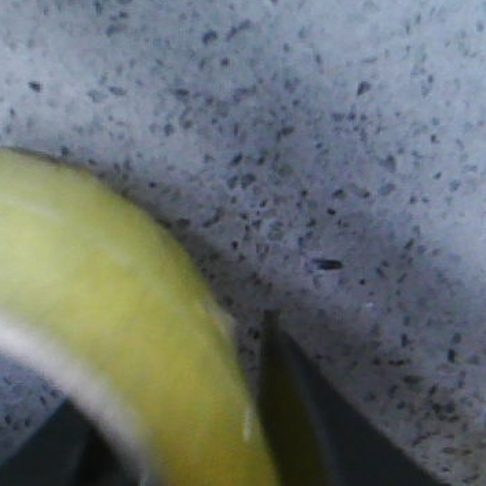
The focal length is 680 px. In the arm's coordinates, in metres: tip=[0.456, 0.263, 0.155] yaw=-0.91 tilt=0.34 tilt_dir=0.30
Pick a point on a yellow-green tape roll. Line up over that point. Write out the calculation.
Yellow-green tape roll: pixel (2, 244)
Spot straight below the gripper: (202, 394)
Gap right in the image: about -0.028 m
Gap up in the image: about 0.029 m
Image right, in the arm's axes = (cos(yaw), sin(yaw)) = (cos(-0.91), sin(-0.91)) = (0.614, -0.790)
Image up, in the arm's axes = (-sin(yaw), cos(yaw)) = (0.790, 0.614)
Move = gap right * image right + gap up * image up = -0.028 * (0.614, -0.790) + 0.029 * (0.790, 0.614) = (0.006, 0.040) m
Target = tip + move = (0.456, 0.263) + (0.006, 0.040) = (0.462, 0.303) m
Distance to move = sqrt(0.006^2 + 0.040^2) = 0.040 m
Lined up to begin with (within 0.02 m)? 0.040 >= 0.02, so no
